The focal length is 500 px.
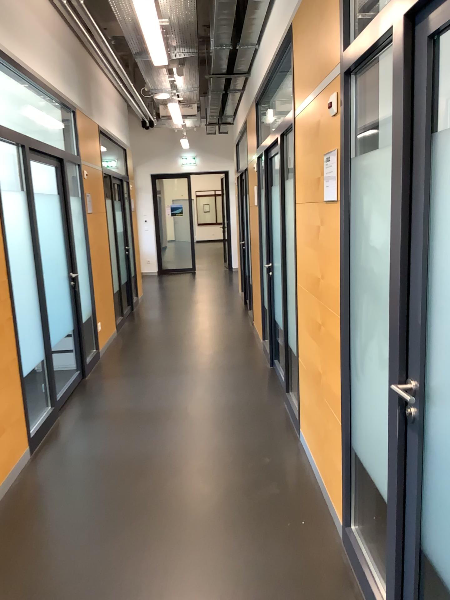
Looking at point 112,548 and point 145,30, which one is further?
point 145,30

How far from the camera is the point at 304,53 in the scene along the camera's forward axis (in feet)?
8.32

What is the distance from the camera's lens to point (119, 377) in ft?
15.6

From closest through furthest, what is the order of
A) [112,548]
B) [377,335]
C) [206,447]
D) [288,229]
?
[377,335], [112,548], [206,447], [288,229]

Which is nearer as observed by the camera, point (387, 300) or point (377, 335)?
point (387, 300)

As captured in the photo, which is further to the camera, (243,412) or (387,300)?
(243,412)

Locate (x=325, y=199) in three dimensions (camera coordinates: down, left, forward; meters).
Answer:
(-0.44, -0.47, 2.31)

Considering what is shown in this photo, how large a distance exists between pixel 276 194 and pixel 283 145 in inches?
17.5

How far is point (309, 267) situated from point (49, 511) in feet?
6.35

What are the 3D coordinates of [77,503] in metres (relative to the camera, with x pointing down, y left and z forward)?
(1.15, 0.80, 2.72)

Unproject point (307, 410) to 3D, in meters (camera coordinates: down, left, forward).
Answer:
(0.72, -0.51, 3.09)

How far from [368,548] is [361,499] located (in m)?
0.19

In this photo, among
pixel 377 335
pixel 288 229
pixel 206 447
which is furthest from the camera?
pixel 288 229

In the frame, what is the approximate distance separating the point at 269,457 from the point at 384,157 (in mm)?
2124

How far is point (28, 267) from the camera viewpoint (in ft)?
10.8

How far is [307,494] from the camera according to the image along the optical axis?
106 inches

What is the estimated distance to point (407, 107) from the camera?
138 cm

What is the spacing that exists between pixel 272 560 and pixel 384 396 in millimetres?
1013

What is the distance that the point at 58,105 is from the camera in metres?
4.35

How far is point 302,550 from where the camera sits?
227 cm

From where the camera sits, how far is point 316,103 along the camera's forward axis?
8.08 feet

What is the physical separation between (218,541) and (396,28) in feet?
7.23

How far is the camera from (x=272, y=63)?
13.2 feet
